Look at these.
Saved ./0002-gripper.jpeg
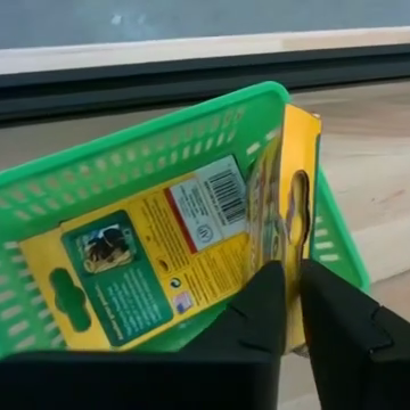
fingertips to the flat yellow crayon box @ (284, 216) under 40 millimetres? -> Yes
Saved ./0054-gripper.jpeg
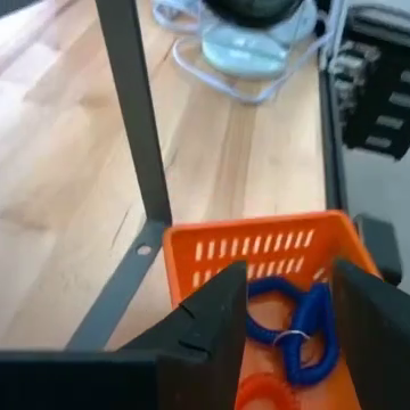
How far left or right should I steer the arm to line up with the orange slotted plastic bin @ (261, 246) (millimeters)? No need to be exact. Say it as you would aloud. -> Left: nine millimetres
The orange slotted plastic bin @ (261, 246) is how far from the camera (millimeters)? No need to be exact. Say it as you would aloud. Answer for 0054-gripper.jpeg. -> Two hundred twenty-three millimetres
